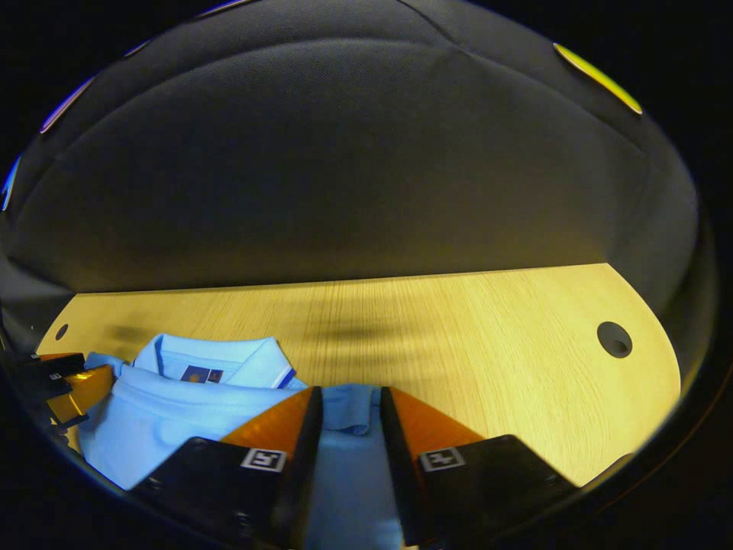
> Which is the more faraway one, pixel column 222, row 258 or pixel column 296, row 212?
pixel column 222, row 258
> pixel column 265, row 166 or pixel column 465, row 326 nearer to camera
pixel column 265, row 166
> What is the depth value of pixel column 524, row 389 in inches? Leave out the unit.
5.1
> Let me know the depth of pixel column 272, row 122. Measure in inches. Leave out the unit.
4.4
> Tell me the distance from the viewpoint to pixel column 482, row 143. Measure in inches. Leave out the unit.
5.1
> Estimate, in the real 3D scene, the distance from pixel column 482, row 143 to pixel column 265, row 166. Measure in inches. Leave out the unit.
5.8
